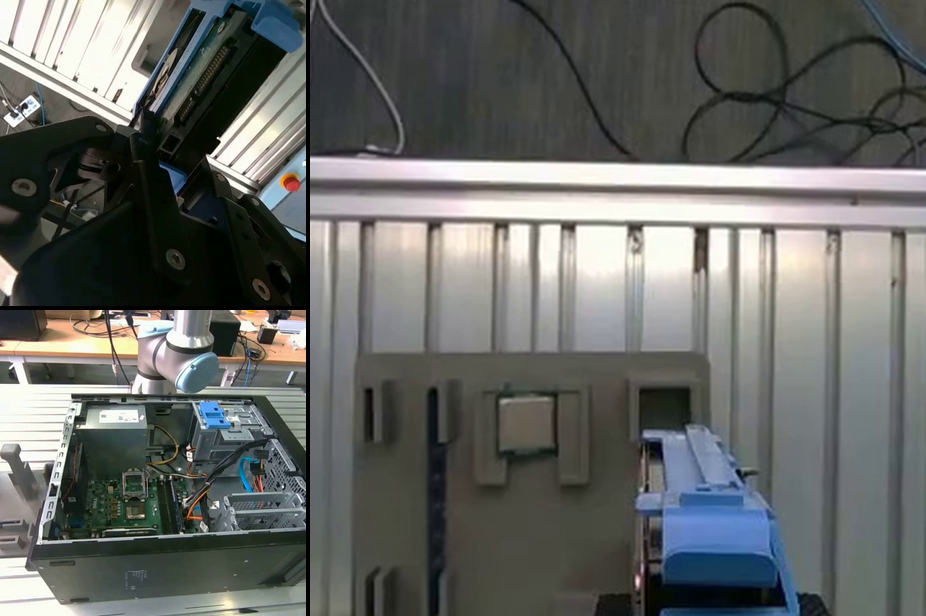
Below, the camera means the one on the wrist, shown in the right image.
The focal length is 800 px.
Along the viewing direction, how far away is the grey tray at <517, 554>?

The camera sees the grey tray at <517, 554> at a depth of 0.464 m.

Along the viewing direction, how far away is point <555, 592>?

The camera sees point <555, 592> at a depth of 0.463 m.

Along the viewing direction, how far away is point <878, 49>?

The camera sees point <878, 49> at a depth of 1.326 m.

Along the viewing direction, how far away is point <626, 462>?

The camera sees point <626, 462> at a depth of 0.464 m.

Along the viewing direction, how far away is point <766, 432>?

The camera sees point <766, 432> at a depth of 0.477 m.

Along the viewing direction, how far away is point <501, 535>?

The camera sees point <501, 535> at a depth of 0.464 m.

